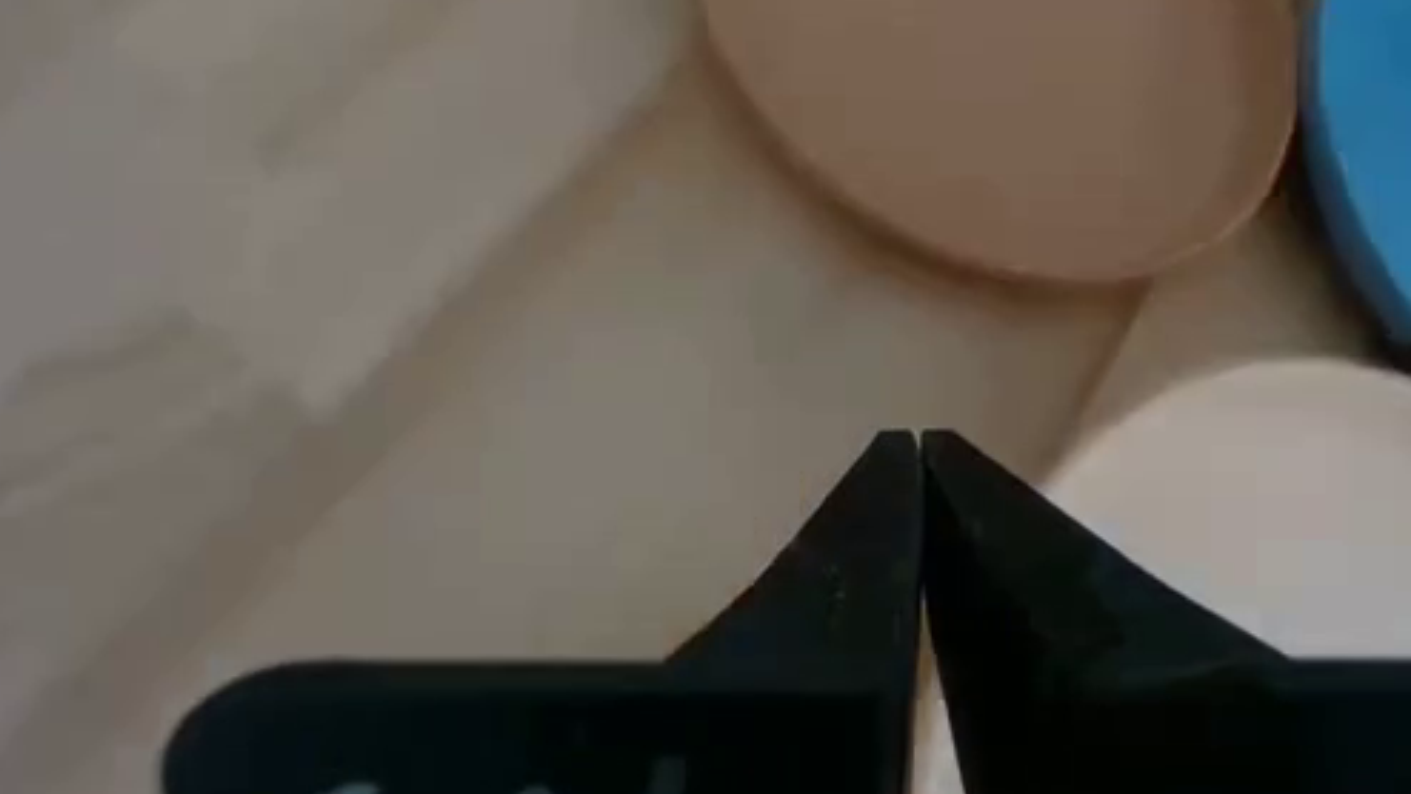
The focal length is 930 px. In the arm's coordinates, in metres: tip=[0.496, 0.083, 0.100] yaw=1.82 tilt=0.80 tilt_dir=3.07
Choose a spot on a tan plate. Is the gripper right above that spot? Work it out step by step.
Tan plate: pixel (995, 27)
Where the gripper would land: (747, 559)
Offset right in the picture ≈ 0.062 m
Offset up in the picture ≈ 0.146 m
Picture right, in the arm's axes = (cos(yaw), sin(yaw)) = (cos(1.82), sin(1.82)) = (-0.247, 0.969)
Picture up, in the arm's axes = (-sin(yaw), cos(yaw)) = (-0.969, -0.247)
Move = offset right × picture right + offset up × picture up = 0.062 × (-0.247, 0.969) + 0.146 × (-0.969, -0.247) = (-0.157, 0.024) m
Goal = tip + move = (0.496, 0.083) + (-0.157, 0.024) = (0.339, 0.107) m
Distance to move = √((-0.157)² + 0.024²) = 0.159 m
Lined up (within 0.02 m)? 0.159 ≥ 0.02, so no
